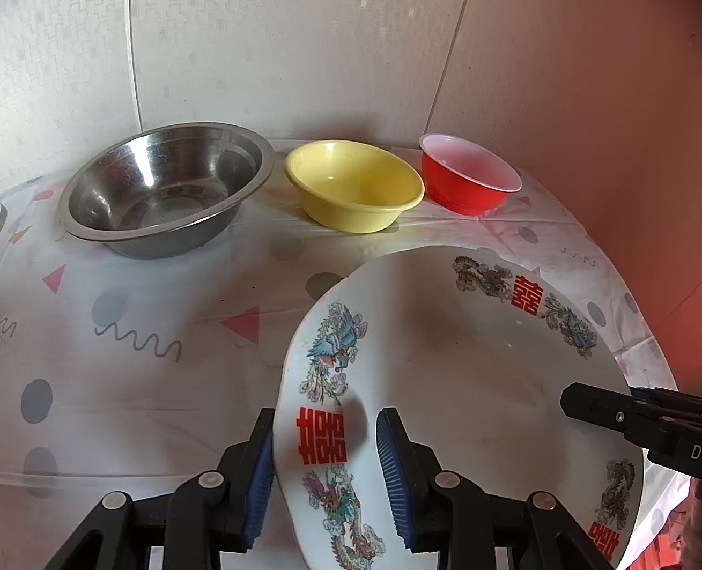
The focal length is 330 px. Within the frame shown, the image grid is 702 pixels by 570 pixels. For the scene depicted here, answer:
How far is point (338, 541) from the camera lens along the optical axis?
0.265 feet

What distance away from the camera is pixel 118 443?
0.421 feet

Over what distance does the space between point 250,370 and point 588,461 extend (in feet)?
0.658

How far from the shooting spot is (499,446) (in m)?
0.141

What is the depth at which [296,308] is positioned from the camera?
8.26 inches

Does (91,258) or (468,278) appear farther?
(91,258)

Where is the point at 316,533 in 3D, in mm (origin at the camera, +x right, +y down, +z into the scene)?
(-10, 75, 79)

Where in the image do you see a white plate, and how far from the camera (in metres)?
(465, 384), 0.159 metres

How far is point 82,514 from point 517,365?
258 millimetres

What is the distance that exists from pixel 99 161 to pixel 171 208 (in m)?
0.087

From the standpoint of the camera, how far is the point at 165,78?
0.905 feet

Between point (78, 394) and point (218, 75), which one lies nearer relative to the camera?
point (78, 394)

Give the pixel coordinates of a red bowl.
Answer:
(469, 178)

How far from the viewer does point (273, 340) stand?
191 mm

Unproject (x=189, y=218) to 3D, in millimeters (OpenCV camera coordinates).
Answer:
(-93, -42, 175)

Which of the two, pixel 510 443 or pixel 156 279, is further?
pixel 156 279

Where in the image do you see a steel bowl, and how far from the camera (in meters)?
(164, 197), 0.265 meters

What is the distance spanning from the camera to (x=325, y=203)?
23.6 cm

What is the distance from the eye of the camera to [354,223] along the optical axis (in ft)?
0.827

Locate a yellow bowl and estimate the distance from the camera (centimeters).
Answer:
[355, 184], 30.9 centimeters

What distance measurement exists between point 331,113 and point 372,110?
58 mm
